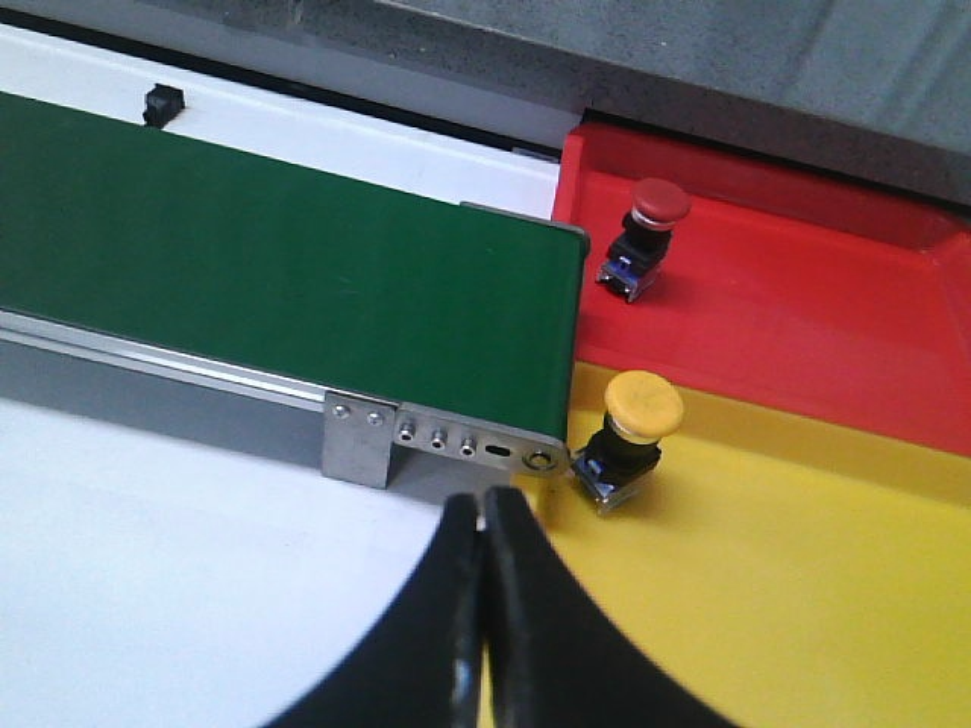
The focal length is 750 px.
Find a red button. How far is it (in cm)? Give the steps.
Position in the image: (662, 203)
Opposite edges: (632, 197), (687, 210)
Size in pixels = √((687 − 632)² + (210 − 197)²) = 57 px
Physical size ≈ 3.4 cm
Depth = focal length × physical size ÷ size in pixels = 750 × 3.4 ÷ 57 = 44.7 cm
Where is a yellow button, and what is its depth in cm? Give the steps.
Position in the image: (645, 408)
Opposite edges: (629, 372), (659, 438)
Size in pixels = √((659 − 629)² + (438 − 372)²) = 72 px
Physical size ≈ 3.5 cm
Depth = focal length × physical size ÷ size in pixels = 750 × 3.5 ÷ 72 = 36.5 cm
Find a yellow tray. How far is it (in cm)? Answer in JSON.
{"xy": [786, 561], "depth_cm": 39.1}
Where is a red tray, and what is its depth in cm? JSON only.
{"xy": [810, 294], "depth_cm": 54.2}
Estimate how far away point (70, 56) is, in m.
0.585
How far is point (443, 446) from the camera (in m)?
0.339
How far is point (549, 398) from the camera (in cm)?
35.1
